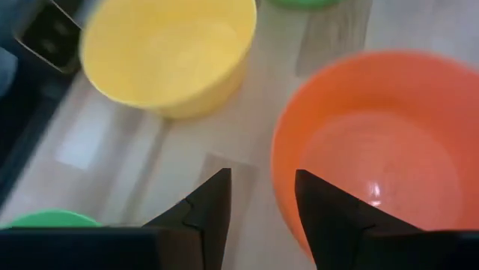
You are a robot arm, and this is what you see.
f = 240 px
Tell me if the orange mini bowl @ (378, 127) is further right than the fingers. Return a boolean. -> true
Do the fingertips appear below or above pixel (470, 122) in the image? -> The fingertips appear below pixel (470, 122) in the image.
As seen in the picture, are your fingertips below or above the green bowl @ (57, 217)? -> The fingertips appear above the green bowl @ (57, 217) in the picture.
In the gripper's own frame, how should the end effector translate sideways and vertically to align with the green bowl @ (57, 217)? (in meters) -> It's 0.107 m left and 0.028 m down.
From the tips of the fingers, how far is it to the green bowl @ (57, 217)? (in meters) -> approx 0.111 m
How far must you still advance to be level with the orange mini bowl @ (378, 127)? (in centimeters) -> Around 5.1 cm forward.
